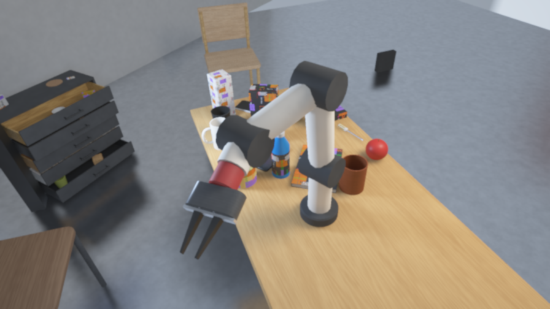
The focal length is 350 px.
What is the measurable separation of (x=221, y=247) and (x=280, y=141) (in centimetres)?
114.9

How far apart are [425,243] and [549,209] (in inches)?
69.96

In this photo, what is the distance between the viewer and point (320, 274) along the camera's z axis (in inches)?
34.90

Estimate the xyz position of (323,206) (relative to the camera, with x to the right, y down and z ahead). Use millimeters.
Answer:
(138, 147, 981)

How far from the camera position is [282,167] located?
114.0 cm

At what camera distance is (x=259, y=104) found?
52.63 inches

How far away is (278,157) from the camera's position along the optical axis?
1112 millimetres

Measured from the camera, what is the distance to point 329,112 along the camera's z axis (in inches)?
30.30

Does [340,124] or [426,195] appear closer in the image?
[426,195]

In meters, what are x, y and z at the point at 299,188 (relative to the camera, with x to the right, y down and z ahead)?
(0.079, 0.111, 1.132)

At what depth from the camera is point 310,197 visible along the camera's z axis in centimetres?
98.2

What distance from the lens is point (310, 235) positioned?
3.229 feet

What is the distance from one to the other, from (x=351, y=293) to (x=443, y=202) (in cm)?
165.8

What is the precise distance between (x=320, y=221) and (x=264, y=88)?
0.582 m

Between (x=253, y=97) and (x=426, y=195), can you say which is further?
(x=253, y=97)

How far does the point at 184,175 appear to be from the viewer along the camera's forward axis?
8.298 feet

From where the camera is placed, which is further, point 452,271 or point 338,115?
point 338,115
